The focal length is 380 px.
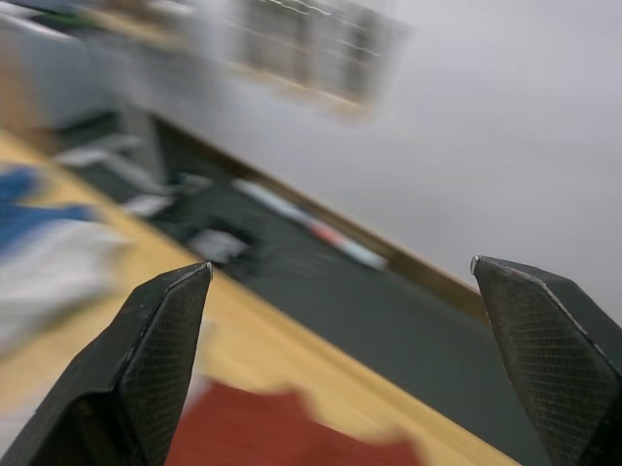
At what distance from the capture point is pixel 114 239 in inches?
13.72

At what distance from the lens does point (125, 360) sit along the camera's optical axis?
61mm

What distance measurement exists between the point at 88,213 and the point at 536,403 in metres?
0.40

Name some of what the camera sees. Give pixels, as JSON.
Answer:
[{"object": "rust-red socks", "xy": [283, 427]}]

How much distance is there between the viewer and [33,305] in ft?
0.97

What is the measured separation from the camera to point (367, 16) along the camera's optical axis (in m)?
0.87

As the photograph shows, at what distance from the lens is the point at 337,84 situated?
1.02m

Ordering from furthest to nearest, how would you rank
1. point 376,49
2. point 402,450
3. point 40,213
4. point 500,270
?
point 376,49
point 40,213
point 402,450
point 500,270

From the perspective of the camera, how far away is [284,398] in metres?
0.28

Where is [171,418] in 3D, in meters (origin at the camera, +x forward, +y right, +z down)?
(0.076, -0.028, 0.038)

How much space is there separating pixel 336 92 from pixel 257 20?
31.7 cm

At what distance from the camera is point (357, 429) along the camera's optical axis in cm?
27.0

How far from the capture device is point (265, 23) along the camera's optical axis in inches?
41.71

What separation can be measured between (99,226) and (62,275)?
0.186 ft

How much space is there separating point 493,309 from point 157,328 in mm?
79

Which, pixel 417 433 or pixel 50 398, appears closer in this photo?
pixel 50 398

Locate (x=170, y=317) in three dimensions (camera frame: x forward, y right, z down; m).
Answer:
(0.077, -0.028, 0.017)

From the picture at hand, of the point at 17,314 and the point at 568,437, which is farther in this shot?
the point at 17,314
